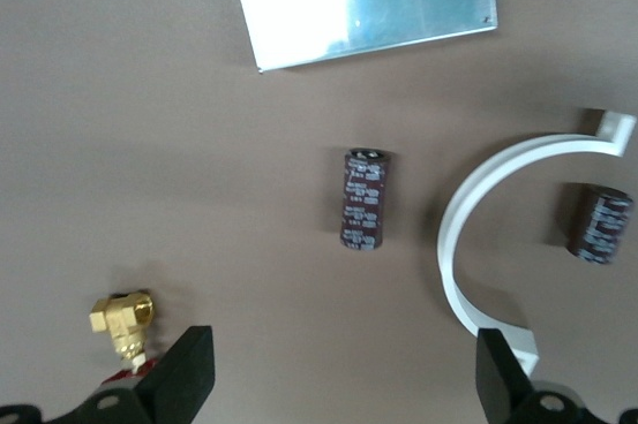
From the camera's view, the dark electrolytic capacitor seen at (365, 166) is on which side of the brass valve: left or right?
right
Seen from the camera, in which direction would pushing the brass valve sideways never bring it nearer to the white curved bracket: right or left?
left
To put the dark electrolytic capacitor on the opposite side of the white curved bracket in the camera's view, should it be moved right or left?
right
